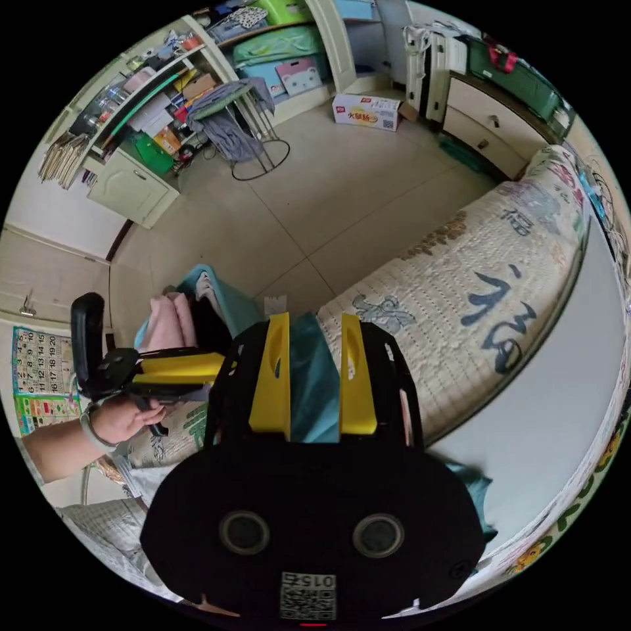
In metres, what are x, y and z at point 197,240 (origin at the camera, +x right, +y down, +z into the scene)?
(-0.726, -0.485, 0.917)

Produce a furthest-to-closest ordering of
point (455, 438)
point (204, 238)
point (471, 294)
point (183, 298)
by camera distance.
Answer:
point (204, 238) > point (183, 298) > point (471, 294) > point (455, 438)

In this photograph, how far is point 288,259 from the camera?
76.9 centimetres

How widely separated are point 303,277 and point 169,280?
3.035 feet

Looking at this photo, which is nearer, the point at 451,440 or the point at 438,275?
the point at 451,440

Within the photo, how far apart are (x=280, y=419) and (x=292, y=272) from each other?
0.74 m

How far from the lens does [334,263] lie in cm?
72.3

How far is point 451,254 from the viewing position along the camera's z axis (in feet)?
0.63

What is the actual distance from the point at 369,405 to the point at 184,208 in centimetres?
161.8

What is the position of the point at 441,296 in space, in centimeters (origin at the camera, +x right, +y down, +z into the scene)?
(14.3, -2.8, 18.5)

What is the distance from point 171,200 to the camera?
3.416ft

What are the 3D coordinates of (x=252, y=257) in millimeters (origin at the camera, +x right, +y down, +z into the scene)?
(-307, -298, 809)

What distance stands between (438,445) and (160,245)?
1.73 meters

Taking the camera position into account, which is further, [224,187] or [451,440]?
[224,187]

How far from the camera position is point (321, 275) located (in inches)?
28.78

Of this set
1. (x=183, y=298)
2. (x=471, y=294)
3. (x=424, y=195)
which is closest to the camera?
(x=471, y=294)

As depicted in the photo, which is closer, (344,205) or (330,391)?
(330,391)

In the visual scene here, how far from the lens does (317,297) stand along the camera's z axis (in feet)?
2.39

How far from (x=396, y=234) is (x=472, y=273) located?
59.9 centimetres

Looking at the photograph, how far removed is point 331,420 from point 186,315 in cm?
48.1

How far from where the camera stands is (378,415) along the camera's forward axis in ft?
0.20

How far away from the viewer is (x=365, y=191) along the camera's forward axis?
72.0 cm

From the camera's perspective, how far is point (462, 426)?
12.4cm
